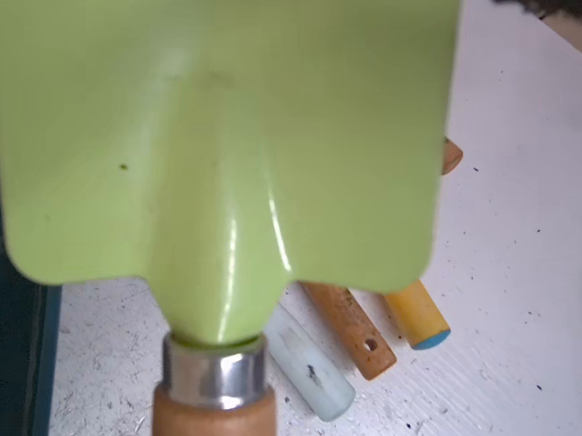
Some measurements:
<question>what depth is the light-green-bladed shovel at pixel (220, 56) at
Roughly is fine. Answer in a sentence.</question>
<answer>The camera is separated from the light-green-bladed shovel at pixel (220, 56) by 7 centimetres.</answer>
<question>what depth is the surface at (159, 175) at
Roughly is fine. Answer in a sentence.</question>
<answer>The camera is separated from the surface at (159, 175) by 7 centimetres.</answer>
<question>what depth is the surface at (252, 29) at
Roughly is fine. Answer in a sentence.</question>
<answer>The camera is separated from the surface at (252, 29) by 7 centimetres.</answer>
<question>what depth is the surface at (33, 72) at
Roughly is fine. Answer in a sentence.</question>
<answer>The camera is separated from the surface at (33, 72) by 7 centimetres.</answer>
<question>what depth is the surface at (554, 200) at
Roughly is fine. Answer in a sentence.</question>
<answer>The camera is separated from the surface at (554, 200) by 42 centimetres.</answer>
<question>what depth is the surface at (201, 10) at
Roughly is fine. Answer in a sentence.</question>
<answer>The camera is separated from the surface at (201, 10) by 7 centimetres.</answer>
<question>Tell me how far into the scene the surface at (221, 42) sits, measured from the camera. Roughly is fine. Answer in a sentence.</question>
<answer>The range from the camera to the surface at (221, 42) is 7 centimetres.</answer>
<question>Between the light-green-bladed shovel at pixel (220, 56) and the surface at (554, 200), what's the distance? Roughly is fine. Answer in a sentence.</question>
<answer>The straight-line distance between the light-green-bladed shovel at pixel (220, 56) and the surface at (554, 200) is 42 centimetres.</answer>
